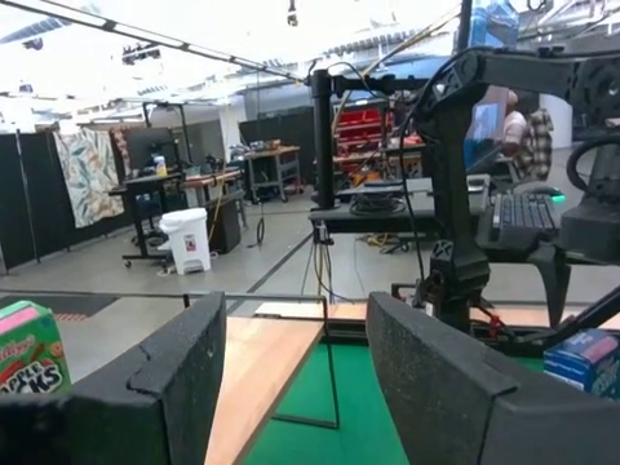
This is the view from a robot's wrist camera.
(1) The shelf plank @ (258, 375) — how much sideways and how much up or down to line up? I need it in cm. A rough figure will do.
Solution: left: 1 cm; down: 21 cm
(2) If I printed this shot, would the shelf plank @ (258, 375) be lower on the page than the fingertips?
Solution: yes
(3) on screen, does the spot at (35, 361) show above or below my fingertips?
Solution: below
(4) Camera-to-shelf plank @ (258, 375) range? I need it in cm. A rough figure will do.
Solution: approx. 41 cm
